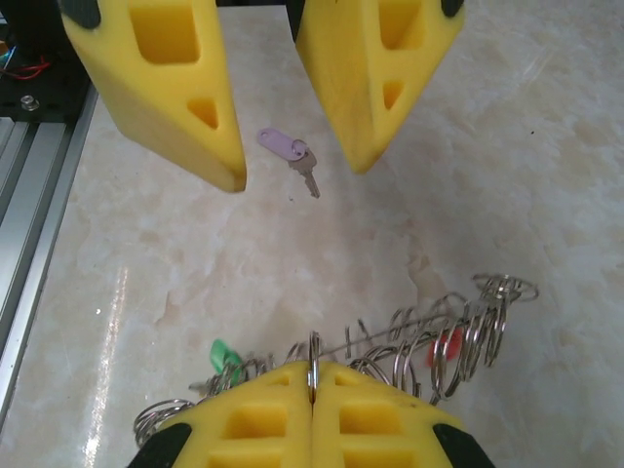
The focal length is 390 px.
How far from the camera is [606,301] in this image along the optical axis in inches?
12.07

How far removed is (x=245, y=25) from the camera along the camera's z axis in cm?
43.6

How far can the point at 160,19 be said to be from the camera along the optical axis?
6.9cm

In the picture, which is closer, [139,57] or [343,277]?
[139,57]

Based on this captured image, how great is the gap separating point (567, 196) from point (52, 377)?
0.44 metres

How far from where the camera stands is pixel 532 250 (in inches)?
12.77

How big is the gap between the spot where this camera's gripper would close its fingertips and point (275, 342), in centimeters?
17.3

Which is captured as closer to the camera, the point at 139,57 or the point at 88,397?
the point at 139,57

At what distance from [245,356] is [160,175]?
167 mm

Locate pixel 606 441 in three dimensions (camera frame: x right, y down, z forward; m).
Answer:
(0.196, 0.135, 0.253)

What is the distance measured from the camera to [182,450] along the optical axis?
0.06 meters

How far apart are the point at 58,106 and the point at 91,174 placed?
0.263ft

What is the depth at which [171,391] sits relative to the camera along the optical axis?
0.24 m

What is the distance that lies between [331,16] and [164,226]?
0.780 feet

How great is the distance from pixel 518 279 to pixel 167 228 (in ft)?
0.92

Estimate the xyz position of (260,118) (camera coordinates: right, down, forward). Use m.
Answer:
(-0.049, -0.114, 0.365)

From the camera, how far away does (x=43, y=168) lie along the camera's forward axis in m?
0.31

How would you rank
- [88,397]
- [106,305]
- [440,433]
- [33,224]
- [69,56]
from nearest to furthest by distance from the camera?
[440,433] → [88,397] → [106,305] → [33,224] → [69,56]

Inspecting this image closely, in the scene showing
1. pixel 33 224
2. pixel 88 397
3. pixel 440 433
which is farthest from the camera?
pixel 33 224

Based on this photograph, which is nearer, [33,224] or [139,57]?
[139,57]

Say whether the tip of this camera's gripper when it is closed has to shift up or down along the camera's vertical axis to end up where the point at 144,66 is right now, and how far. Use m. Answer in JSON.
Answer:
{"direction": "up", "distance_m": 0.066}

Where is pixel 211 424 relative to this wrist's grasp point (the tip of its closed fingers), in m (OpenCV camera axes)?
(-0.018, -0.004, -0.029)

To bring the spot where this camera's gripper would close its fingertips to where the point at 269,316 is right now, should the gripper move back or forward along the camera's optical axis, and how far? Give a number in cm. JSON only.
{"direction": "forward", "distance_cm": 17.6}

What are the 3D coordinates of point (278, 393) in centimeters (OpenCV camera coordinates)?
(-0.7, 3.0, 7.4)

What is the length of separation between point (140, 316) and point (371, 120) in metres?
0.23

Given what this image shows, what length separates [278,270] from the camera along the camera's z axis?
28.8 cm

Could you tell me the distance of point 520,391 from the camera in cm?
26.3
